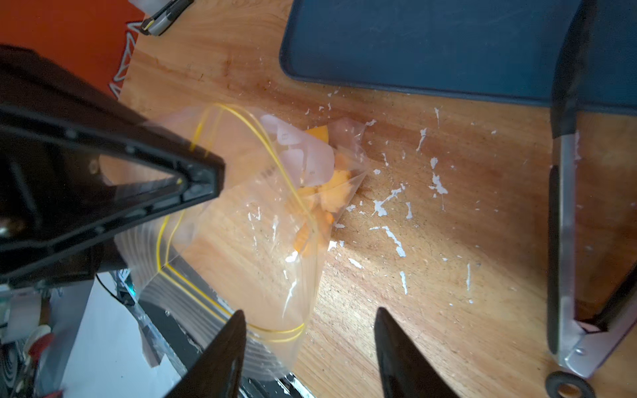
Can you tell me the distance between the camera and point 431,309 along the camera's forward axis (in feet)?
0.638

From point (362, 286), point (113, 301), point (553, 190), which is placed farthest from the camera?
point (113, 301)

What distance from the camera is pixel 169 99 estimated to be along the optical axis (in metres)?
0.413

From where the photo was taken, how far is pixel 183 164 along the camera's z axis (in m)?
0.093

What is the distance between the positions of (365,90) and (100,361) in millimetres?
638

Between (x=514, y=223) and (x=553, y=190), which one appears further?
(x=514, y=223)

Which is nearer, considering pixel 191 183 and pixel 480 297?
pixel 191 183

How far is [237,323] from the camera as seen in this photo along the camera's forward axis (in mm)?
84

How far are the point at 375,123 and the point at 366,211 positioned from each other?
0.284 ft

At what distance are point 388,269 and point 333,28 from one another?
10.20 inches

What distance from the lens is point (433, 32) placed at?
213mm

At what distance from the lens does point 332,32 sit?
26.4cm

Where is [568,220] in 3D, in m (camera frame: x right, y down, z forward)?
(0.169, 0.016, 0.147)

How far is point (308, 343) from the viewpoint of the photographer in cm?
24.3

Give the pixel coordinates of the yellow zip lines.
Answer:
(291,185)

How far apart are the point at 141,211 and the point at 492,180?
24.1 centimetres

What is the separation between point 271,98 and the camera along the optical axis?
0.991 feet

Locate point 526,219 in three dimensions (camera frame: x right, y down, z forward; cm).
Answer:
(16.7, 1.9, 17.3)
